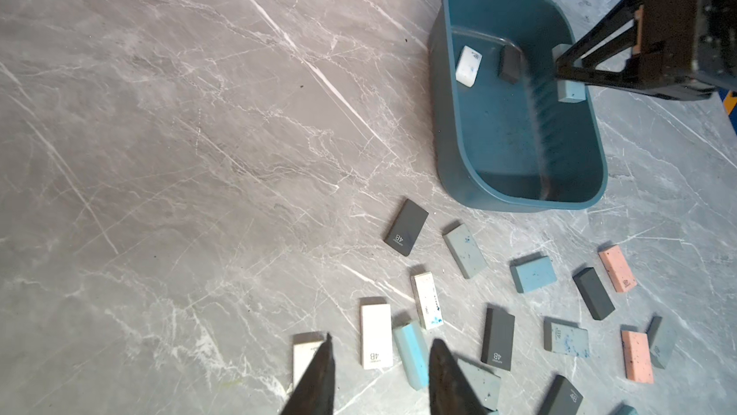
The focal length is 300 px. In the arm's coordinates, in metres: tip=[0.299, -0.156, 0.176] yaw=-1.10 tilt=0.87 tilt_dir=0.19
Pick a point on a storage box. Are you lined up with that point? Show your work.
Storage box: pixel (441, 119)
Going straight down, the gripper lands at: (323, 325)
Offset right in the image ≈ 0.097 m
Offset up in the image ≈ 0.174 m
Image right, in the arm's axes = (cos(yaw), sin(yaw)) = (cos(-1.10), sin(-1.10)) = (0.454, -0.891)
Image up, in the arm's axes = (-sin(yaw), cos(yaw)) = (0.891, 0.454)
Move = offset right · image right + offset up · image up = 0.097 · (0.454, -0.891) + 0.174 · (0.891, 0.454) = (0.199, -0.007) m
New position = tip + move = (0.299, -0.156) + (0.199, -0.007) = (0.498, -0.163) m
Distance to move = √(0.199² + (-0.007)²) = 0.199 m
Lined up (within 0.02 m)? 0.199 ≥ 0.02, so no
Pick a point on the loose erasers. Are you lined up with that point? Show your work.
Loose erasers: pixel (465, 251)
Going straight down, the gripper lands at: (323, 325)
Offset right in the image ≈ 0.128 m
Offset up in the image ≈ 0.058 m
Image right, in the arm's axes = (cos(yaw), sin(yaw)) = (cos(-1.10), sin(-1.10)) = (0.454, -0.891)
Image up, in the arm's axes = (-sin(yaw), cos(yaw)) = (0.891, 0.454)
Move = offset right · image right + offset up · image up = 0.128 · (0.454, -0.891) + 0.058 · (0.891, 0.454) = (0.110, -0.088) m
New position = tip + move = (0.299, -0.156) + (0.110, -0.088) = (0.409, -0.244) m
Distance to move = √(0.110² + (-0.088)²) = 0.141 m
Lined up (within 0.02 m)? 0.141 ≥ 0.02, so no
